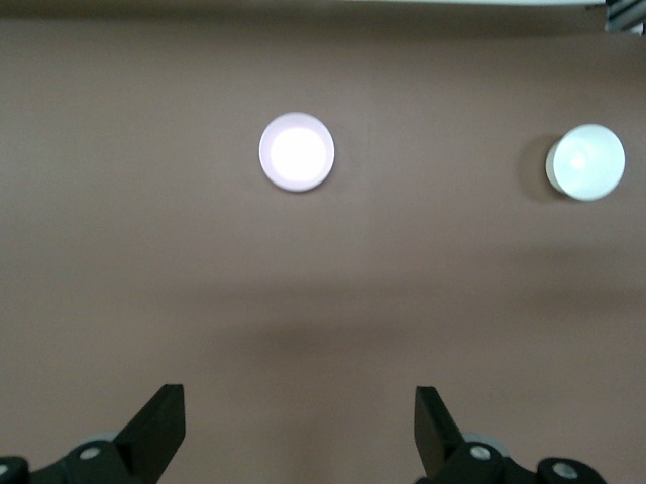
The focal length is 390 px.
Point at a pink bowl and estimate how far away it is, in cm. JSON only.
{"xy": [298, 151], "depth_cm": 60.7}
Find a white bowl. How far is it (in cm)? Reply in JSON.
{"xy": [585, 161], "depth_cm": 62.9}
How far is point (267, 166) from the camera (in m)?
0.607
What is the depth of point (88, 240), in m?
0.612
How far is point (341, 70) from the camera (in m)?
0.610
